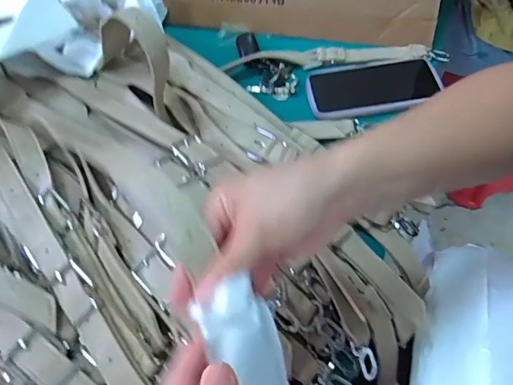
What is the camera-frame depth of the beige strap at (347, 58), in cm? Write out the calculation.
Opposite edges: (223, 64), (442, 52)
Actual size across the view ≈ 29.9 cm
Size in the image = √((442 - 223)² + (64 - 52)²) = 219 px
Focal length ≈ 440 px
Depth = focal length × actual size / size in the image = 440 × 29.9 / 219 = 60.1 cm
